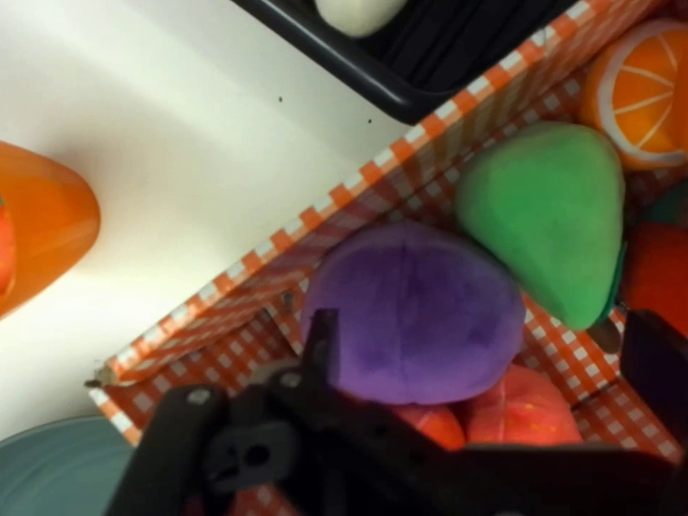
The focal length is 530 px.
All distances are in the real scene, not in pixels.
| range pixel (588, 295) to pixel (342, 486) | 133 mm. |
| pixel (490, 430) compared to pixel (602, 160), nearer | Pixel (602, 160). |
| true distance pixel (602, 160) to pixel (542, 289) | 51 mm. |
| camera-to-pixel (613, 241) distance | 184 mm. |
